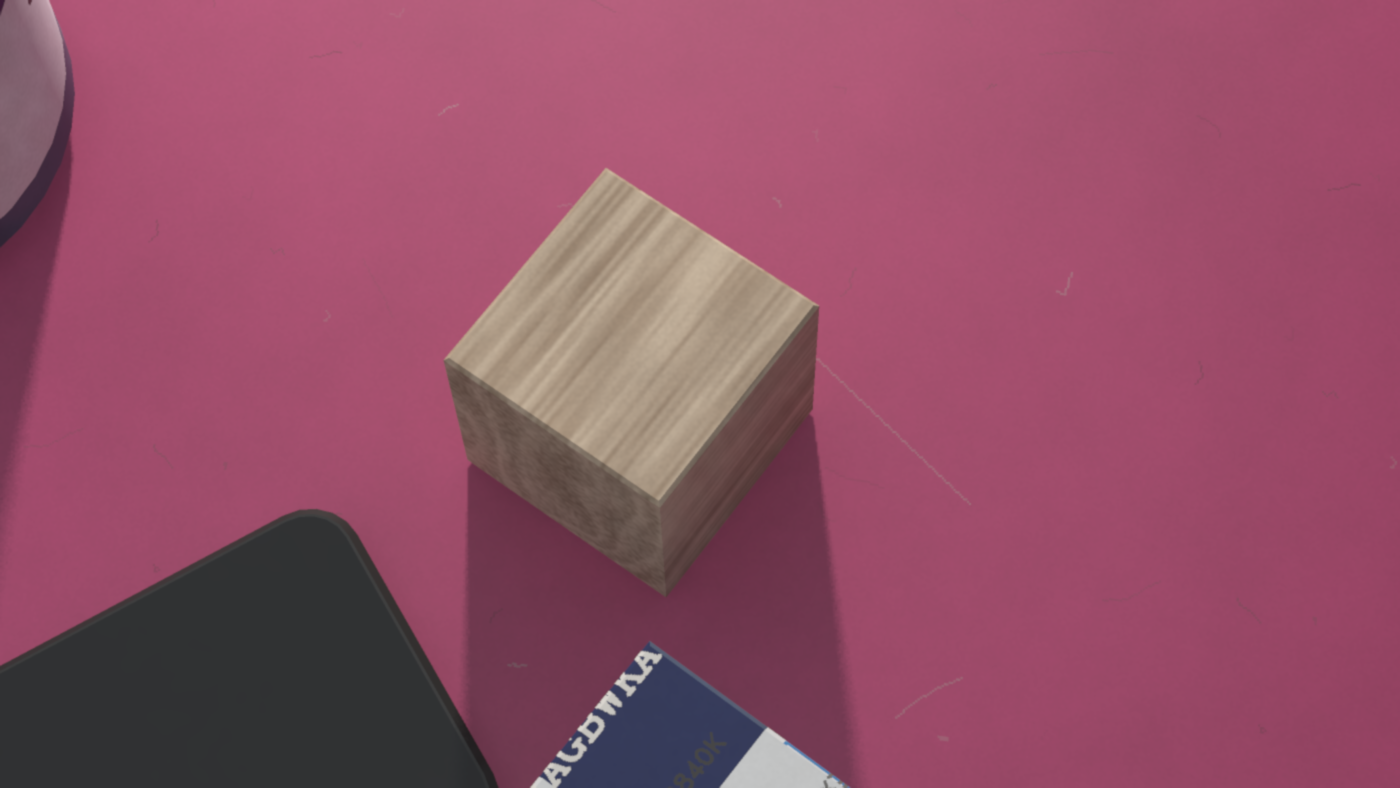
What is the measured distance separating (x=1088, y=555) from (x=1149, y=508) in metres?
0.014

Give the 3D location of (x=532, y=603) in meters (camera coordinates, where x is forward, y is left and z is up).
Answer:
(0.463, 0.029, -0.036)

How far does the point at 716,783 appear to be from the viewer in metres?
0.410

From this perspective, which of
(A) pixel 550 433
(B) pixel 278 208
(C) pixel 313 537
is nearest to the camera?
(A) pixel 550 433

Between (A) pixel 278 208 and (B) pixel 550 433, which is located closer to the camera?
(B) pixel 550 433

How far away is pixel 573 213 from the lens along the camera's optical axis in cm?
44.4

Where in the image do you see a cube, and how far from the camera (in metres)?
[635,380], 0.432 metres

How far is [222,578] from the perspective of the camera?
0.457 metres

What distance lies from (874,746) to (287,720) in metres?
0.098

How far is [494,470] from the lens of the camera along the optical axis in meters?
0.467

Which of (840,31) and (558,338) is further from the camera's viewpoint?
(840,31)

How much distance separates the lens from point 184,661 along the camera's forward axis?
451 millimetres

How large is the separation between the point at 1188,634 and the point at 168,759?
0.173m

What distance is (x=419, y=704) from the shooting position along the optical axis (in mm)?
447

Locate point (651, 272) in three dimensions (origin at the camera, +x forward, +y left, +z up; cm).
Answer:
(44.0, 0.8, 2.0)

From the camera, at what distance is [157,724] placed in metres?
0.446

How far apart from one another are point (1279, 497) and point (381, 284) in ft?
0.539

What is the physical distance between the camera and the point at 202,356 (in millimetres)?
482
